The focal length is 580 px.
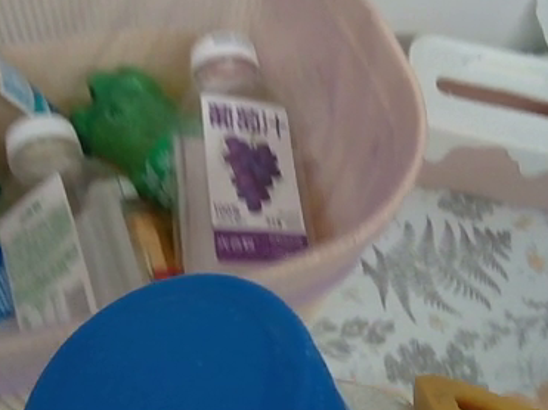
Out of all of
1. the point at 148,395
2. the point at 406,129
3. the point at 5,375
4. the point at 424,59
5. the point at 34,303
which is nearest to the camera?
the point at 148,395

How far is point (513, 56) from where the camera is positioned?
0.57 meters

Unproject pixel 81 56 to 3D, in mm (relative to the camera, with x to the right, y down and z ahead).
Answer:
(-122, -95, 364)

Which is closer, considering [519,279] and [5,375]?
[5,375]

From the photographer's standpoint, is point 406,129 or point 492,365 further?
point 492,365

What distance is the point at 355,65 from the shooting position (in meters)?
0.26

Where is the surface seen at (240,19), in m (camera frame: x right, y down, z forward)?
(-0.020, -0.111, 0.347)

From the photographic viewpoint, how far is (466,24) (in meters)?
0.64

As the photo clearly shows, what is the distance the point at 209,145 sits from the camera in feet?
0.96

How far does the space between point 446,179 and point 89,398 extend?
53.8cm

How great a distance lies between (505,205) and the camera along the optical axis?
0.58 metres

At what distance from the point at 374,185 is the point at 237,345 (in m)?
0.19

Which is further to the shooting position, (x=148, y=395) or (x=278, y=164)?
(x=278, y=164)

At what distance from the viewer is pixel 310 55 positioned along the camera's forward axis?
0.972 feet

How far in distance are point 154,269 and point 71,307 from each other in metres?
0.05

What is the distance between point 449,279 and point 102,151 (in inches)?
12.91

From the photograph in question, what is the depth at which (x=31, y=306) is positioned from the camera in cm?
27.9

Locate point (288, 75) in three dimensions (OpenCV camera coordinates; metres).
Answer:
(0.008, -0.072, 0.322)

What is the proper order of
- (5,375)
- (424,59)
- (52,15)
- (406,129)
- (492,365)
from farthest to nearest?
(424,59), (492,365), (52,15), (406,129), (5,375)

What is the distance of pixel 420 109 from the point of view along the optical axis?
0.713 feet

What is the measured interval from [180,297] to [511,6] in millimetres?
659

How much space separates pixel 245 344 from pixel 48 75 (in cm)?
34.8

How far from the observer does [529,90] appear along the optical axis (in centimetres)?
55.4
